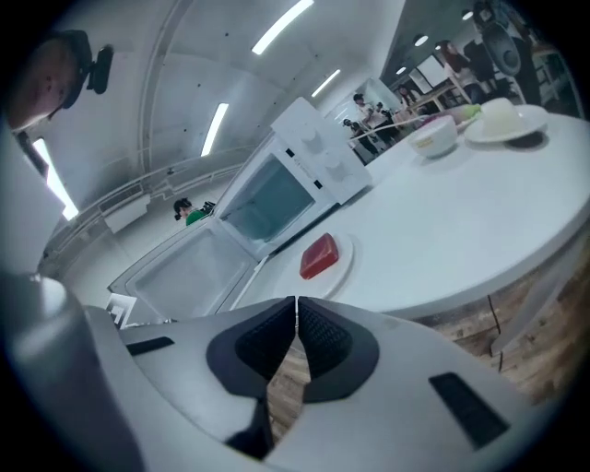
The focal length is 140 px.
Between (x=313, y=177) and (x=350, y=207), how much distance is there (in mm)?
114

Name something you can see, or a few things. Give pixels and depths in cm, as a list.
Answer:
- food [317,256]: 18.6 cm

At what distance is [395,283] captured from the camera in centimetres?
9.7

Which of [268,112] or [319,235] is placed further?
[268,112]

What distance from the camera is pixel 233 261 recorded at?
404mm

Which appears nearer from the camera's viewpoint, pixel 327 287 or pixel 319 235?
pixel 327 287

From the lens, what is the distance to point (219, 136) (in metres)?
3.205

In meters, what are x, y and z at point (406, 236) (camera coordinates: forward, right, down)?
(0.123, 0.114, 0.006)

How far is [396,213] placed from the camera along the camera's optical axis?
164 millimetres

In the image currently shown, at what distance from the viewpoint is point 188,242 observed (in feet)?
1.042

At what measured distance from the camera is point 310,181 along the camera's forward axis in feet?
1.076

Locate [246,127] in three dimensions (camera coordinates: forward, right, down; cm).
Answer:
(370.6, -161.6, -329.1)

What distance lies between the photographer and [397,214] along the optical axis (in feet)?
0.527

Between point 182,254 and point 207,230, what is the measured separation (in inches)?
4.27

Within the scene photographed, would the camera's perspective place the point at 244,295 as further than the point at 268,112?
No

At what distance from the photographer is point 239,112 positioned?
2975 mm

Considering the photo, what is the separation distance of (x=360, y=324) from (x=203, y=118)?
13.289 ft

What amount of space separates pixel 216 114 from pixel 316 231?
2942mm
